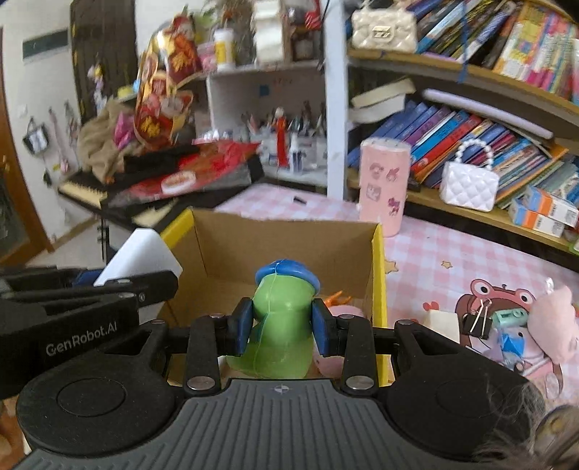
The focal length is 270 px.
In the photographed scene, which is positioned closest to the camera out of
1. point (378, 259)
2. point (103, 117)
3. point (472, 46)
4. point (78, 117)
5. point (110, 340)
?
point (110, 340)

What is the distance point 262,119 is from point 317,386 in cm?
90.6

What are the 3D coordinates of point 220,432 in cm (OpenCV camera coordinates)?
(-1.2, 3.7, 4.1)

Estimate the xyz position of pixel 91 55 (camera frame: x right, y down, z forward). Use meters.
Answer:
(-1.406, -1.375, 1.258)

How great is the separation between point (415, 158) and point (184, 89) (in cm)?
66.6

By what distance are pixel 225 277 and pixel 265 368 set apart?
279 millimetres

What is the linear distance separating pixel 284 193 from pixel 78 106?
90.51 inches

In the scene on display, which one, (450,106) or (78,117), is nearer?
(450,106)

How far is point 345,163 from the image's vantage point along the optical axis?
1.797ft

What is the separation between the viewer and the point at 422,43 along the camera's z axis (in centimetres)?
36.2

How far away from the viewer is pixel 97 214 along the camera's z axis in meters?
0.674

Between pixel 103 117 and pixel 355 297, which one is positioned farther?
pixel 103 117

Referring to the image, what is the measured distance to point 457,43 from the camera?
13.02 inches

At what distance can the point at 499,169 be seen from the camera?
1.367 feet

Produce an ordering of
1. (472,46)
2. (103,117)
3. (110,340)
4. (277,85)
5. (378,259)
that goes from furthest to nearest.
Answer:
1. (103,117)
2. (277,85)
3. (472,46)
4. (378,259)
5. (110,340)

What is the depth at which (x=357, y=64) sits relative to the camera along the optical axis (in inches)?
18.80

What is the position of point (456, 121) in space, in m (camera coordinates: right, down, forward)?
(0.365, -0.247, 0.433)

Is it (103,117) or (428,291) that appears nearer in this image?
(428,291)

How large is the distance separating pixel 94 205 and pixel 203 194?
405 mm

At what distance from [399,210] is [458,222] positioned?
7.02 inches

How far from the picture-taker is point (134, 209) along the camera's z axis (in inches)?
21.72

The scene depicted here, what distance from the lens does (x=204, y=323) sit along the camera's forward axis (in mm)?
91

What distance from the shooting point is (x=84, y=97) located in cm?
155.6
